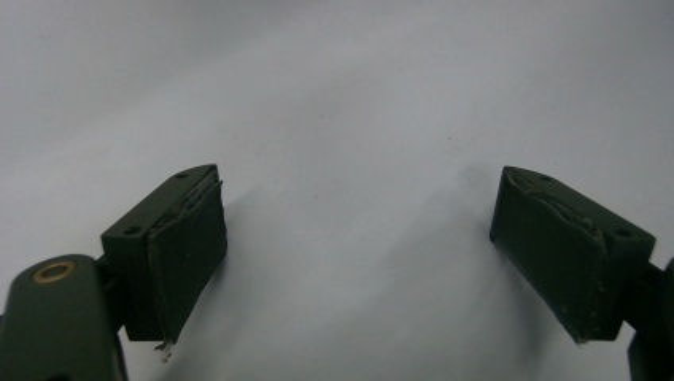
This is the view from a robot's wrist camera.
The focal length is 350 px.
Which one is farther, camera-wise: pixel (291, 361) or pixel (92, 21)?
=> Pixel (92, 21).
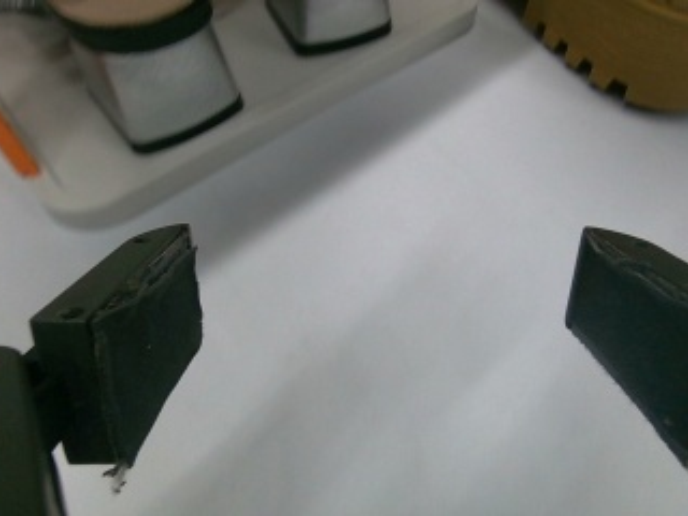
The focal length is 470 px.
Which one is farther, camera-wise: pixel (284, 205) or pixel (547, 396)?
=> Pixel (284, 205).
